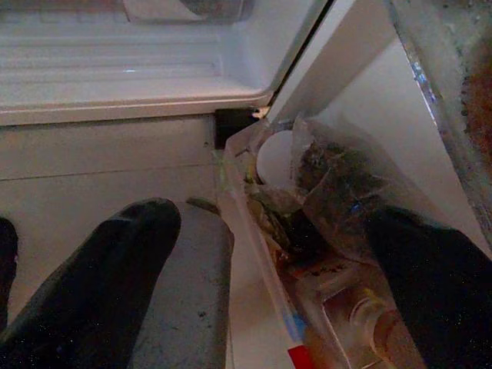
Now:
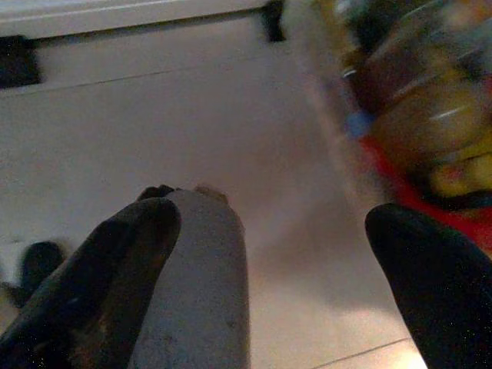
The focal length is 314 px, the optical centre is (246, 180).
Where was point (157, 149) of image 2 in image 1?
hidden
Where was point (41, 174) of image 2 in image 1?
out of view
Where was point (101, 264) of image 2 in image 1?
on the gripper
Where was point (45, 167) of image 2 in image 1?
out of view
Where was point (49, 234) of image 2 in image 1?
out of view
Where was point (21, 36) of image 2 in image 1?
out of view
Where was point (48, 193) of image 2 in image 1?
out of view
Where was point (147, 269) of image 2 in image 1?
on the gripper
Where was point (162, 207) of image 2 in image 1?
on the gripper
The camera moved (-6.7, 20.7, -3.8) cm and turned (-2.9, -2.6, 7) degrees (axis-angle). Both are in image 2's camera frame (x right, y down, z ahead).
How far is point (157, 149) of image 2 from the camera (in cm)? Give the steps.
In image 1: hidden, so can't triangulate
Estimated depth ≈ 54.0 cm
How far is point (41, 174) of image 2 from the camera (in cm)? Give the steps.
In image 1: out of view, so can't triangulate
Estimated depth ≈ 51.3 cm
